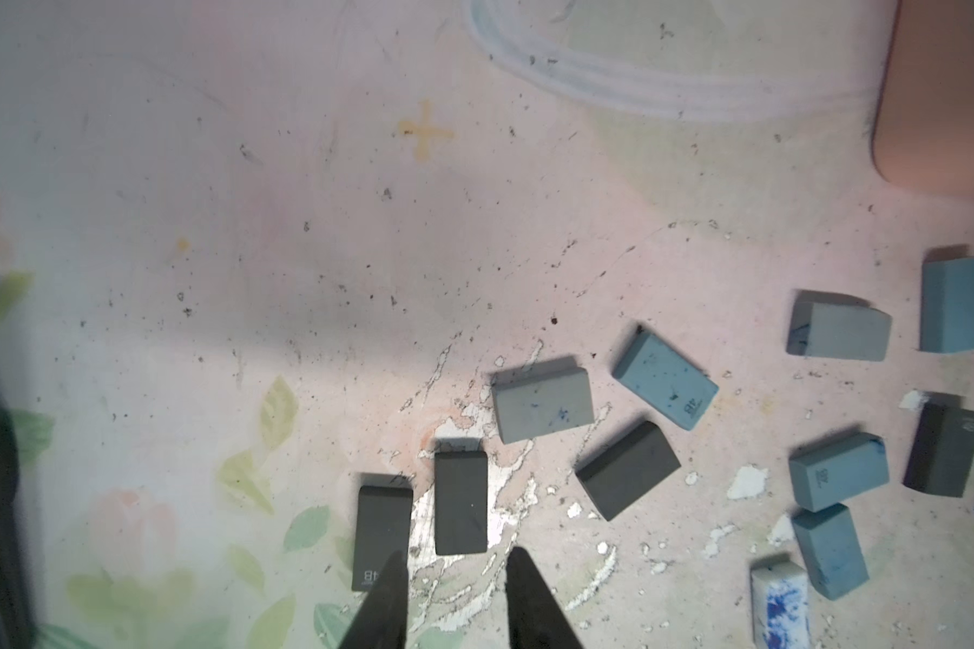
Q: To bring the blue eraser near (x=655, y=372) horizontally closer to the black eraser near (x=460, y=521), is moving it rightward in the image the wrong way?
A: yes
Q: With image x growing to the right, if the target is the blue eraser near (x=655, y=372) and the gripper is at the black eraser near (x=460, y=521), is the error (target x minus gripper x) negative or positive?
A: positive
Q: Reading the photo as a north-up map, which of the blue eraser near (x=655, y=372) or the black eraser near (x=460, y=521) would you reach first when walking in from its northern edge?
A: the blue eraser
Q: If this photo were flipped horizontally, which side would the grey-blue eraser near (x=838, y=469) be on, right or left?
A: left
